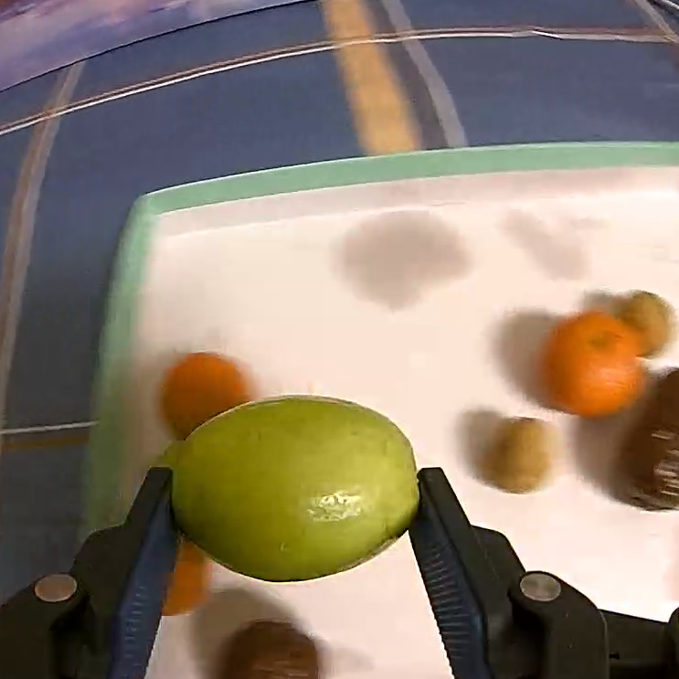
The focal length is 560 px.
In the frame, is the white tray located at column 402, row 284 to the right or to the left of the green fruit located at column 281, row 486?
=> Right.
Judging by the image, which way, down or up, should the green fruit located at column 281, row 486 go to reach the white tray located at column 402, row 284?
=> Up.
if the fingers only open to 7 centimeters, is the green fruit located at column 281, row 486 too wide for them? True or false?
=> False.
If a person carried the green fruit located at column 281, row 486 to the white tray located at column 402, row 284, would they be moving it farther from the camera or closer to the camera?
=> Farther.
